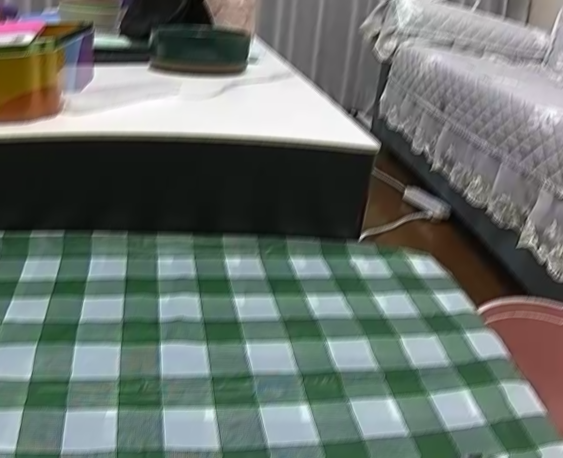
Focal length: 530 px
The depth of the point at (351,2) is 87 inches.
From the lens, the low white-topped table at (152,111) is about 20 inches away.
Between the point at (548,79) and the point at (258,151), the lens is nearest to the point at (258,151).
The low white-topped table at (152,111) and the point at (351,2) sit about 77 inches from each other.
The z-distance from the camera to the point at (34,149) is 16 inches.
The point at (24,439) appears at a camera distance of 10 inches.
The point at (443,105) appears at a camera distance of 55 inches.
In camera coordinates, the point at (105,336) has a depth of 14 inches.
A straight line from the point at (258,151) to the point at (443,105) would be 43 inches long.
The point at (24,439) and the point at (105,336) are 4 inches apart.
